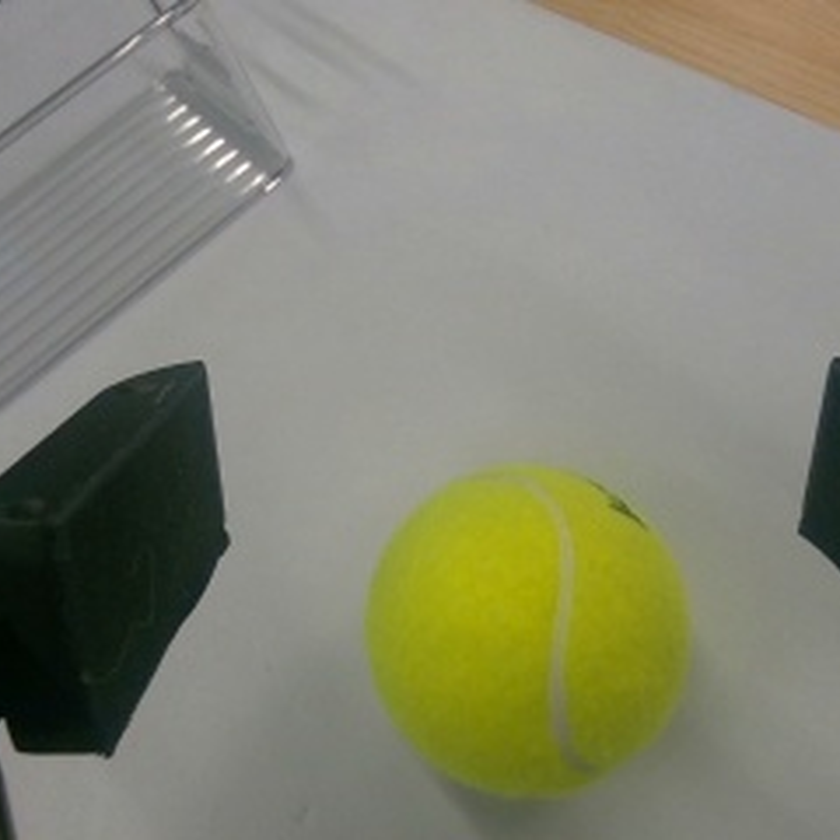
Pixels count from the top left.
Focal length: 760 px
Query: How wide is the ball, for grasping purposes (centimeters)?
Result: 6.2 cm
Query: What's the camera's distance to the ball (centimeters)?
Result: 13.3 cm
